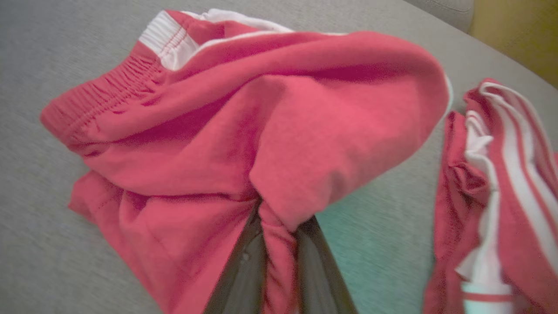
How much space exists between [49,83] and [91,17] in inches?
2.74

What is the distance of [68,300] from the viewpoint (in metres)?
0.110

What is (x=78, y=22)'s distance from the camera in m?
0.164

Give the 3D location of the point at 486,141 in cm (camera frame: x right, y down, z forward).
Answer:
(15.8, -2.6, 15.9)

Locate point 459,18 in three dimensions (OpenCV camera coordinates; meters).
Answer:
(0.342, -0.297, 0.388)

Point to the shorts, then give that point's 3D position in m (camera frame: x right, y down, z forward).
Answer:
(501, 174), at (0.149, 0.000, 0.139)

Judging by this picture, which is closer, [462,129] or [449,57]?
[462,129]

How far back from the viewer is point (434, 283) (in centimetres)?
13.5

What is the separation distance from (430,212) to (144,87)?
20.8 cm

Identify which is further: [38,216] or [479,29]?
[479,29]

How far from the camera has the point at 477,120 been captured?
172 millimetres

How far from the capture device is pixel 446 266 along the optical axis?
0.138 meters

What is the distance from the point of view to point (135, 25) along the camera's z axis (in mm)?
170

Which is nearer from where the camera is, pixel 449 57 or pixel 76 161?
pixel 76 161

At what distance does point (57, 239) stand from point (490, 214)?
0.256 m

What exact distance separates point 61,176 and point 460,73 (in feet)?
1.183

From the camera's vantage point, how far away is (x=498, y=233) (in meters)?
0.122

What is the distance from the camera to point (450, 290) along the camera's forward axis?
130 mm
